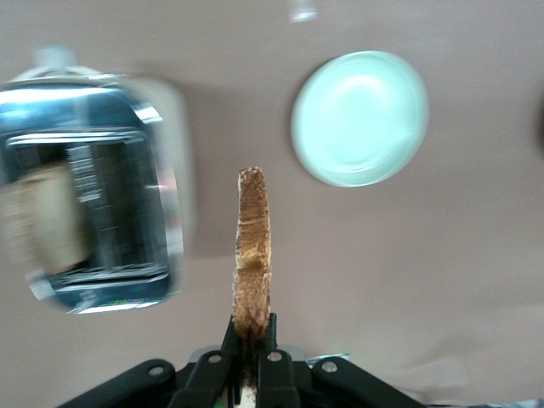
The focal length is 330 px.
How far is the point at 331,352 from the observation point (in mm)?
697

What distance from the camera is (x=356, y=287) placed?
639 mm

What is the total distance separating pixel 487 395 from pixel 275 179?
81.7 centimetres

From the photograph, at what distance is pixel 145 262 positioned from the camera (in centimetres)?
36.5

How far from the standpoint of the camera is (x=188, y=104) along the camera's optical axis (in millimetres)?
467

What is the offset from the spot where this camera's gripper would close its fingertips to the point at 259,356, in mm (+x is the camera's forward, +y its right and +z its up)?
(-45, 5, 8)

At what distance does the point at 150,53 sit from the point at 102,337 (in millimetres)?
495

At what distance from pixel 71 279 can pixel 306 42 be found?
41.8cm

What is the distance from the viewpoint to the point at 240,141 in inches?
19.61

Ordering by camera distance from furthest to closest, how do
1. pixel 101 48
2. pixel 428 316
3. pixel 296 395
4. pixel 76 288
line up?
pixel 428 316, pixel 101 48, pixel 76 288, pixel 296 395

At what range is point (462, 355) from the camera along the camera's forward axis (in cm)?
76.4

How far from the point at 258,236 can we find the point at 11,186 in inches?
11.21

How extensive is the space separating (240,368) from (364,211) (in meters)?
0.481

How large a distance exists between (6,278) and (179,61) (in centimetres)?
44.2

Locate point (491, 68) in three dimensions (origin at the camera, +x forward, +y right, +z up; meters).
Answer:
(0.512, 0.340, 0.218)

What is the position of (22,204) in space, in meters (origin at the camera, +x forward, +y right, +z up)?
(0.273, -0.211, 0.003)

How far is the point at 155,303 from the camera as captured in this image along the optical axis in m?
0.381

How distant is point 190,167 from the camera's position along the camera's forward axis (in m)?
0.499

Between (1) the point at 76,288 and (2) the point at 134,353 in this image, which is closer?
(1) the point at 76,288

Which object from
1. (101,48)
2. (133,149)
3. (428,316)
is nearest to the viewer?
(133,149)

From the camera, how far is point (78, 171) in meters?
0.306

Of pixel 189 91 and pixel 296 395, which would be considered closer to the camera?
pixel 296 395

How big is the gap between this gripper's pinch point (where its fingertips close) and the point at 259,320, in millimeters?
35

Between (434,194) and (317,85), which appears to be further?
(434,194)

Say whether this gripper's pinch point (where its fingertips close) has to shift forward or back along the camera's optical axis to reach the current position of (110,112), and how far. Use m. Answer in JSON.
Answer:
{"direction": "forward", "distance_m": 0.124}

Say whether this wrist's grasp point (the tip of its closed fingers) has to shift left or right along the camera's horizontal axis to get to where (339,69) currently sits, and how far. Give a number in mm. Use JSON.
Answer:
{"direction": "right", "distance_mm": 102}

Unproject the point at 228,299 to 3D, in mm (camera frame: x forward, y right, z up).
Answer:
(606, -86, -169)
